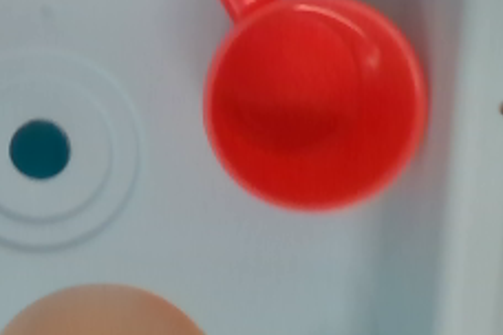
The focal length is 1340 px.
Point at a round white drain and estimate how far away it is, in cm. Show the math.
Pixel: (40, 144)
Endpoints: (39, 51), (39, 247)
Span in pixels = 247 - 51 = 196 px
True span ≈ 5.9 cm
Distance from the camera = focal length * true span / span in pixels = 1340 * 5.9 / 196 = 40.3 cm
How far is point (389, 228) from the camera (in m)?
0.385
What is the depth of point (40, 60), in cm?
39.5
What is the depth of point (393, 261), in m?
0.380
